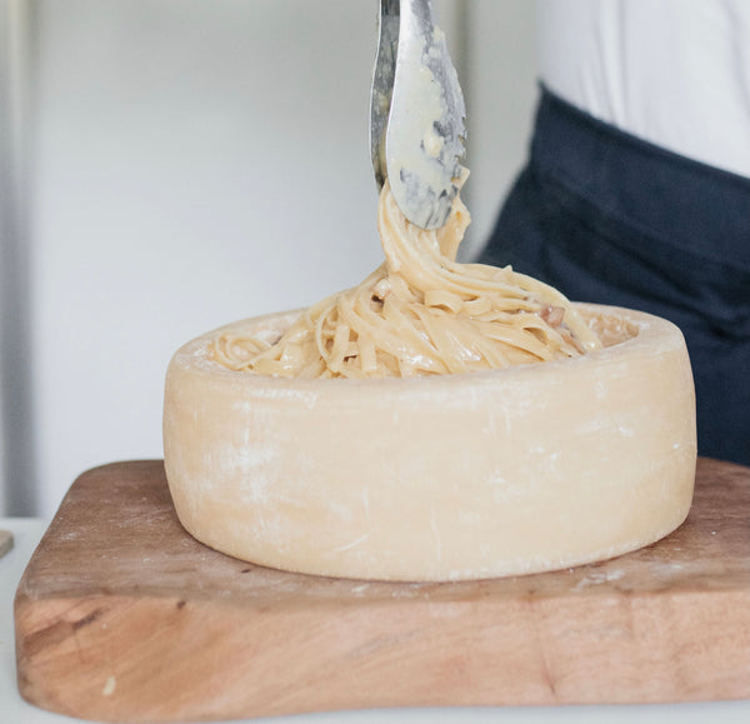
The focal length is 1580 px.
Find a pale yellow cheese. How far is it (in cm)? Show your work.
Position in the image: (438, 459)
Edges: (168, 474), (693, 448)
Size in pixels = √((693 - 168)² + (474 - 448)²) = 526 px
True size ≈ 34.2 cm
Depth = focal length × true size / size in pixels = 1580 × 34.2 / 526 = 102.7 cm
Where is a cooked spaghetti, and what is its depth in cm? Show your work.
Position in the image: (420, 314)
Edges: (214, 340), (566, 299)
Size in pixels = √((566 - 214)² + (340 - 299)²) = 354 px
True size ≈ 25.9 cm
Depth = focal length × true size / size in pixels = 1580 × 25.9 / 354 = 115.6 cm
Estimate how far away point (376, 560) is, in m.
1.022
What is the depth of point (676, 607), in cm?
98.0
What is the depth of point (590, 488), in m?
1.034
